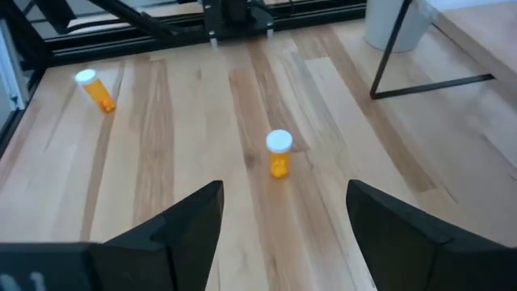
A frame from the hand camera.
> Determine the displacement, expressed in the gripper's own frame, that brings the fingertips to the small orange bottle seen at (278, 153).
Right by 0.3 inches, down by 1.8 inches and forward by 6.2 inches
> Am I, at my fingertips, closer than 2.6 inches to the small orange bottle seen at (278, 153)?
No
